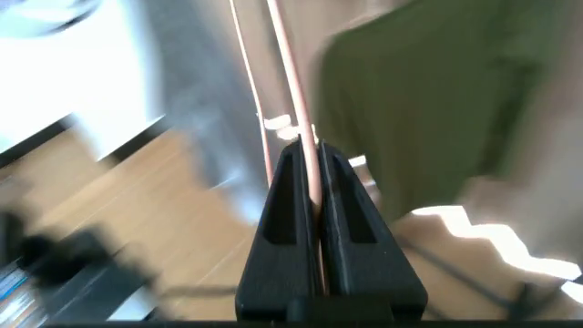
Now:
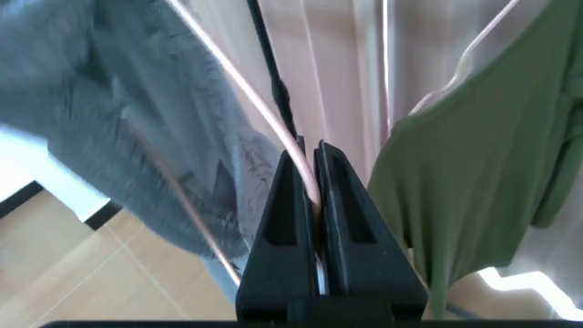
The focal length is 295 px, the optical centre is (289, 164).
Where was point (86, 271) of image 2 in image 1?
[105, 199]
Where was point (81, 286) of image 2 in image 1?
[101, 210]
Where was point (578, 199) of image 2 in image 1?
[525, 152]
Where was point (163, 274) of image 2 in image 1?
[172, 206]
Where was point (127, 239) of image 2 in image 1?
[142, 174]
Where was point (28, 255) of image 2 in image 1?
[56, 181]
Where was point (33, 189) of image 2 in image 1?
[60, 126]
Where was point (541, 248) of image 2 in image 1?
[497, 200]
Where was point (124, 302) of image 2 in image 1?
[137, 226]
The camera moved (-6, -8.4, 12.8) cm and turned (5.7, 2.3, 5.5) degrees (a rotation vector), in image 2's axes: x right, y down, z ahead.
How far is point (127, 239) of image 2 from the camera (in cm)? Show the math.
Match in image 1: (142, 174)
Lens distortion: small
With the camera's turn undone = (142, 174) rotated by (-5.7, -2.3, -5.5) degrees = (128, 219)
Disparity in y = 219 - 239 = -20 px
Pixels from centre = 219 - 164 = 55 px
Depth = (focal length * move down - pixels from centre * move ahead) / disparity = (295 * (-8.4) - 55 * 12.8) / (-20) = (-2478 - 704) / (-20) = -3182 / (-20) = 159.1 cm
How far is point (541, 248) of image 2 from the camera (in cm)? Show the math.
Match in image 1: (497, 200)
Lens distortion: small
With the camera's turn undone = (497, 200) rotated by (-5.7, -2.3, -5.5) degrees = (486, 209)
Disparity in x = 486 - 541 = -55 px
Pixels from centre = 486 - 289 = 197 px
Depth = (focal length * move right - pixels from centre * move ahead) / disparity = (295 * (-6) - 197 * 12.8) / (-55) = (-1770 - 2521.6) / (-55) = -4291.6 / (-55) = 78.0 cm
